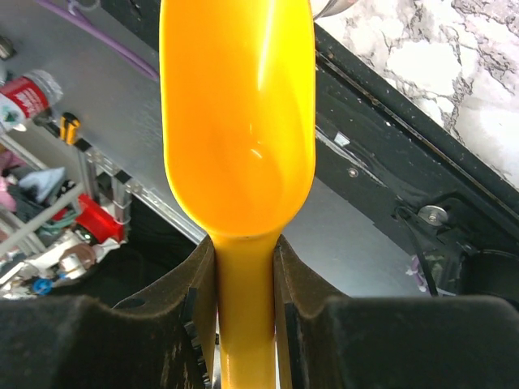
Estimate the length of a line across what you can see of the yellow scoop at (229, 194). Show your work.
Real span: about 5.2 cm
Edge pixels: (173, 194), (307, 194)
Span in the image = 307 - 173 = 134 px
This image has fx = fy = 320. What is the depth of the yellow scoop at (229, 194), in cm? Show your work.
Distance = focal length * real span / span in the image = 320 * 5.2 / 134 = 12.4 cm
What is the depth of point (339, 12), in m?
0.261
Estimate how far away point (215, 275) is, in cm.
11.3
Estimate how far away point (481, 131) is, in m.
0.267
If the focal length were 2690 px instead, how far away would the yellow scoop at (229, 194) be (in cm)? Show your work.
Distance = focal length * real span / span in the image = 2690 * 5.2 / 134 = 104.4 cm
